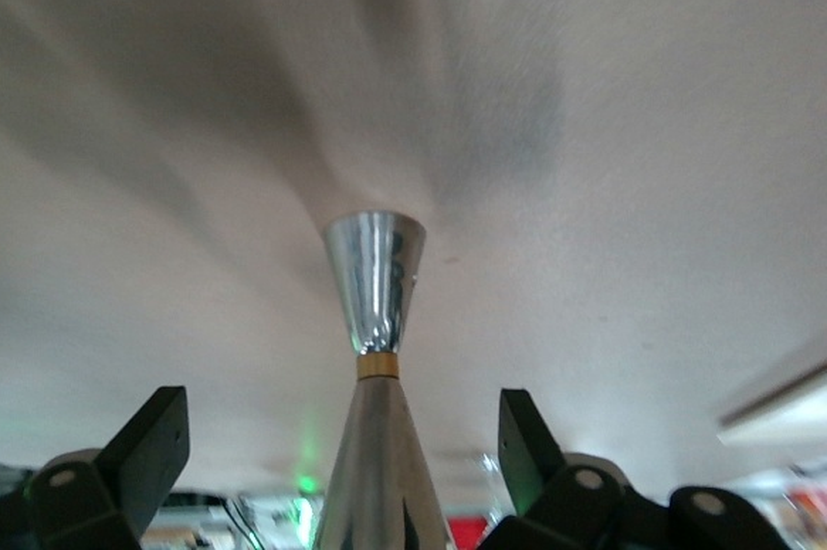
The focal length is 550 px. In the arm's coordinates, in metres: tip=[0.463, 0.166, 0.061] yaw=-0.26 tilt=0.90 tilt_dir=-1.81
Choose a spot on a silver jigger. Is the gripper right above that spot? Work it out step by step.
Silver jigger: pixel (380, 506)
Going straight down, the gripper lands at: (343, 423)
Error right in the picture ~ 0.010 m
Error up in the picture ~ 0.008 m (as if seen from straight overhead; perspective puts the point's pixel below the landing spot)
Picture right, in the arm's axes = (cos(yaw), sin(yaw)) = (cos(-0.26), sin(-0.26)) = (0.966, -0.257)
Picture up, in the arm's axes = (-sin(yaw), cos(yaw)) = (0.257, 0.966)
Move = error right * picture right + error up * picture up = 0.010 * (0.966, -0.257) + 0.008 * (0.257, 0.966) = (0.012, 0.005) m
Target = tip + move = (0.463, 0.166) + (0.012, 0.005) = (0.475, 0.171) m
Distance to move = sqrt(0.012**2 + 0.005**2) = 0.013 m
Lined up (within 0.02 m)? 0.013 < 0.02, so yes
